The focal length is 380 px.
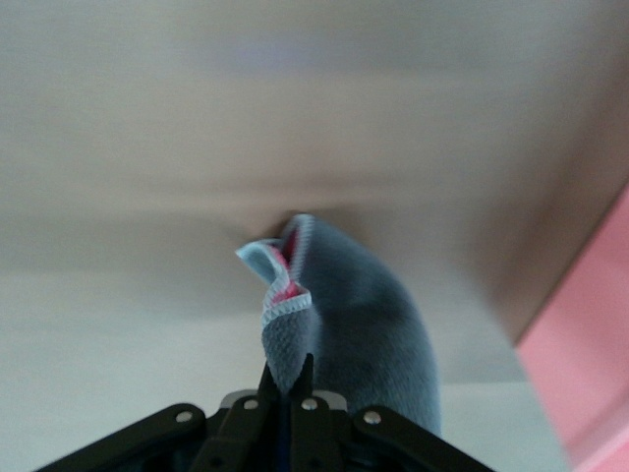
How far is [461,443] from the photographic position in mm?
442

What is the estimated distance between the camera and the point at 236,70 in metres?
0.173

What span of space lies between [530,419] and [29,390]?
1.597 feet

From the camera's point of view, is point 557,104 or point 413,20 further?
point 557,104

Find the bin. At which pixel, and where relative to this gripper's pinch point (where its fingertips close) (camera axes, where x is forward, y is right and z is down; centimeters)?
(590,333), offset (9.1, 19.5, 0.5)

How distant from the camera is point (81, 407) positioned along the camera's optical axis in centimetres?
31.3

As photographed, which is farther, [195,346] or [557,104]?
[195,346]

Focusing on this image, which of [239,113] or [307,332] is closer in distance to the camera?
[307,332]

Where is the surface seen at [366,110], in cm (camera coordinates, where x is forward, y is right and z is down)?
(19.1, 2.5, -6.4)

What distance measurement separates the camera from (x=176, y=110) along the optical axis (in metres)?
0.180

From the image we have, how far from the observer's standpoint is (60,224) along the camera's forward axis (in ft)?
0.688

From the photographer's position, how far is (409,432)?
10.3 cm

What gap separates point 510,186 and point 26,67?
0.254 meters

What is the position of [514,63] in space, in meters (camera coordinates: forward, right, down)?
(0.185, 0.097, -0.085)

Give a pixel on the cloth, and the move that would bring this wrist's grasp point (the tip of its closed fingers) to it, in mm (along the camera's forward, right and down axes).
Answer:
[344,314], offset (44, 26, -18)

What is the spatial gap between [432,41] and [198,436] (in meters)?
0.184

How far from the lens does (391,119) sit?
0.195m

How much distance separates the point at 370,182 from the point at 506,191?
8.7cm

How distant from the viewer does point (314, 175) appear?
0.688ft
